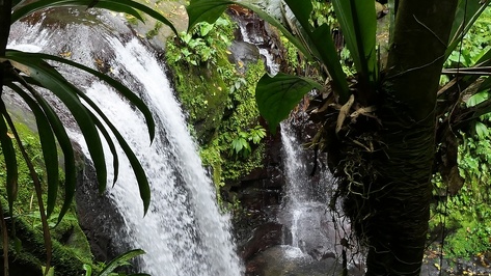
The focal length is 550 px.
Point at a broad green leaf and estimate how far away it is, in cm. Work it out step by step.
Pixel: (90, 4)
Endpoints: (16, 8), (171, 23)
Size in the image = √((171 − 16)² + (23 − 8)²) = 156 px
Physical size ≈ 50.0 cm
Distance = focal length × physical size ÷ size in the image = 550 × 50.0 ÷ 156 = 176.3 cm
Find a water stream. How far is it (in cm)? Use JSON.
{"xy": [167, 169], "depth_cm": 447.0}
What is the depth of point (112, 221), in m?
3.795
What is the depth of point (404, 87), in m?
1.699
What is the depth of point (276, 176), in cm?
564.3
